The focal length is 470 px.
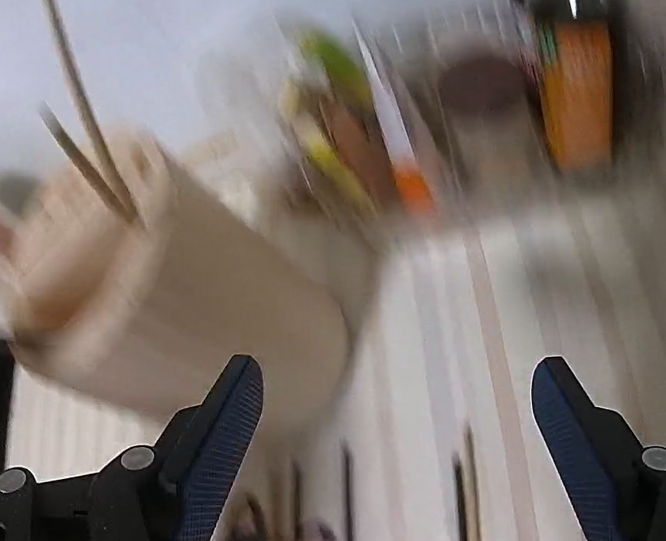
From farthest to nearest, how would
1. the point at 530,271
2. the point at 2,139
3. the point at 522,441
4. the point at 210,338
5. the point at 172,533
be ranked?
the point at 2,139, the point at 530,271, the point at 522,441, the point at 210,338, the point at 172,533

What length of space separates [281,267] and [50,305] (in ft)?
0.47

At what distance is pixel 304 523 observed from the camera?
32.2cm

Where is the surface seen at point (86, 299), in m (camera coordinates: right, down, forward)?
(-0.118, 0.015, 0.204)

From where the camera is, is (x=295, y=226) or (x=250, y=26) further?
(x=295, y=226)

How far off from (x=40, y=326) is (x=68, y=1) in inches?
11.41

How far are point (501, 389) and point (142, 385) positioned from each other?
0.754ft

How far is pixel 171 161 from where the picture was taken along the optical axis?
22.9 cm

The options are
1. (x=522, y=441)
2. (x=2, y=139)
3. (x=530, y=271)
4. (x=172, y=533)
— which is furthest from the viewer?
(x=2, y=139)

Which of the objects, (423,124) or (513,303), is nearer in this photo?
(423,124)

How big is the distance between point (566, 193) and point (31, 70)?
20.16 inches

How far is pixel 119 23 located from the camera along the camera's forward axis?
346 mm

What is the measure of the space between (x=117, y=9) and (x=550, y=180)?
38.9 cm

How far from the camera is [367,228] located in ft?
1.31

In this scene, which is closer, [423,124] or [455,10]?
[423,124]

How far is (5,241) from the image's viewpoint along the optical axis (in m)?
0.39

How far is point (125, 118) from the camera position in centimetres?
44.6

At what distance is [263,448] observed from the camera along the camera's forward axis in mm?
364

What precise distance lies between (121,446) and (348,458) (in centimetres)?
25.7

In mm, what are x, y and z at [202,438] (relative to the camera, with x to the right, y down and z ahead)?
(-26, 32, 85)

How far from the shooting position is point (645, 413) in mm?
251

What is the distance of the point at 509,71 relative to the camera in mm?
263

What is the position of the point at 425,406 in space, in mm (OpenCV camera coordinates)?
(64, 98, 324)
